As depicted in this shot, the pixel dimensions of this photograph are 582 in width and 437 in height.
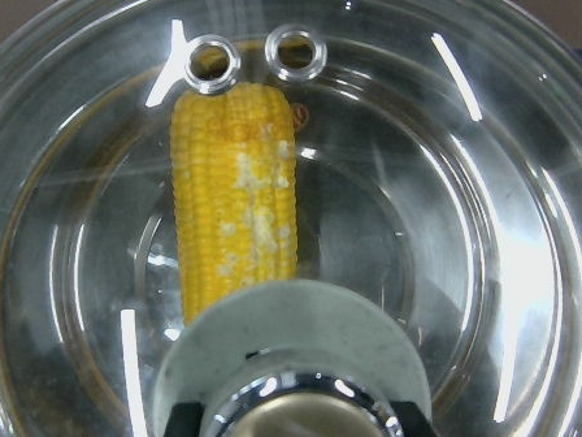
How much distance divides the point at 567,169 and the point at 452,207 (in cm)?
6.4

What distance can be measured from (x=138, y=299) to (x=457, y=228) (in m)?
0.153

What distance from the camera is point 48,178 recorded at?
0.221 meters

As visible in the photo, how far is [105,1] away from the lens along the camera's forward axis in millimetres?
189

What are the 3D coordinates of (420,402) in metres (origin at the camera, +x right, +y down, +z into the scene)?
(0.034, 0.049, 0.164)

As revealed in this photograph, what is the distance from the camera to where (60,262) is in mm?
253

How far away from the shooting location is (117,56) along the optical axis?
202 millimetres

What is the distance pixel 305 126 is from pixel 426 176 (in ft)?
0.190

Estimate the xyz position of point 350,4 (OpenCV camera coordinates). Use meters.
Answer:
(0.020, -0.071, 0.203)

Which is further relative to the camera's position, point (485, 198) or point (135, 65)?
point (485, 198)

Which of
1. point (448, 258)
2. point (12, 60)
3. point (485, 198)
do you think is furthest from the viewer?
point (448, 258)

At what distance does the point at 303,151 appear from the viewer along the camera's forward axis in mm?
286

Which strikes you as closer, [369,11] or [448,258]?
[369,11]

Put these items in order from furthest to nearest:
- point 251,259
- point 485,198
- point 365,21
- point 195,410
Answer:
1. point 485,198
2. point 251,259
3. point 365,21
4. point 195,410

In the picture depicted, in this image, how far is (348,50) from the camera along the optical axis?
21.8 centimetres

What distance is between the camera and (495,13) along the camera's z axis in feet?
0.645

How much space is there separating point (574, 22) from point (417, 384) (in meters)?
0.245

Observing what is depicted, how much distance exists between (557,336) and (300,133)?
5.27 inches

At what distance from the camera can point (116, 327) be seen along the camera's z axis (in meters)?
0.280

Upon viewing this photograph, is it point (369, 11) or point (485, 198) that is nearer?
point (369, 11)

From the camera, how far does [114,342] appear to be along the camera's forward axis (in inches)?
10.96

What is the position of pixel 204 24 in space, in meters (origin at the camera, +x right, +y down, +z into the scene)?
(-0.029, -0.066, 0.204)

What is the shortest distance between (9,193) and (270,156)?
0.097 metres
